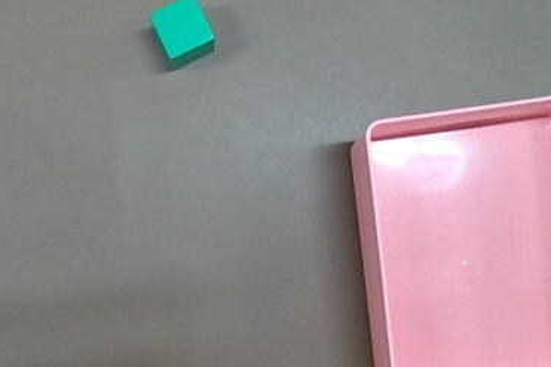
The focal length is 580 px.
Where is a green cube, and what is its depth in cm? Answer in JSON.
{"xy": [180, 23], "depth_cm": 55.9}
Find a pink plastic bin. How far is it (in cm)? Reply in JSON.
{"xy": [498, 219], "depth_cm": 62.5}
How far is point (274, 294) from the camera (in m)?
0.640
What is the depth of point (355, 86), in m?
0.614
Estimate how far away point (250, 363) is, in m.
0.648
